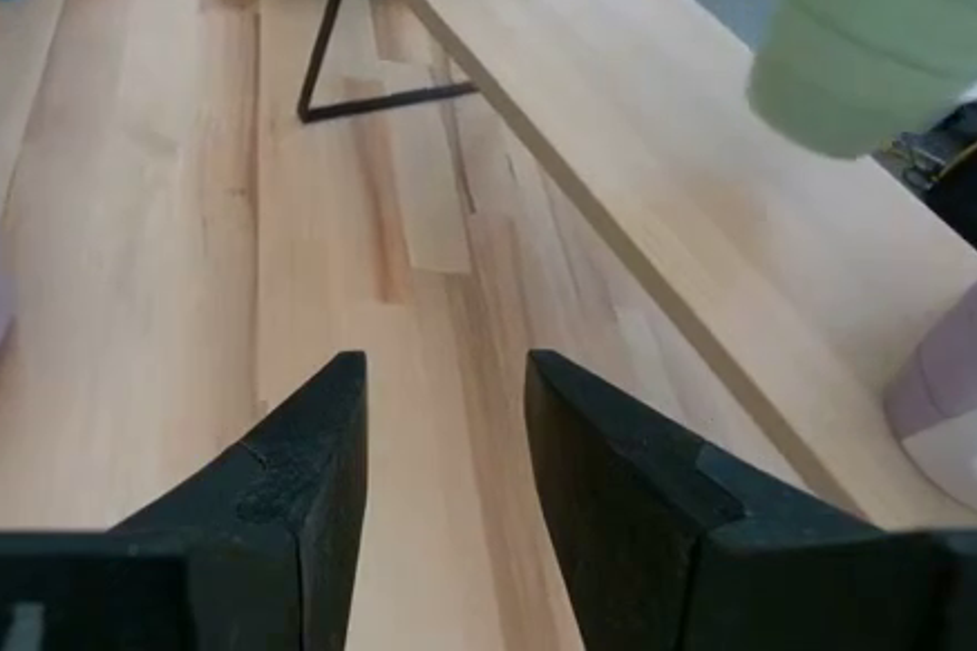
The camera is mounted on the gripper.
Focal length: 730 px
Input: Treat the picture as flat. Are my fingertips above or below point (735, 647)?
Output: above
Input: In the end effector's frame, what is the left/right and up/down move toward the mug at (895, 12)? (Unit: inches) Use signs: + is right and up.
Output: [+6.9, +1.8]
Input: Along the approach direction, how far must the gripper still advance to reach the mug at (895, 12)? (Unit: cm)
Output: 18.2
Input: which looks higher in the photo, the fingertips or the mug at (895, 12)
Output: the mug at (895, 12)
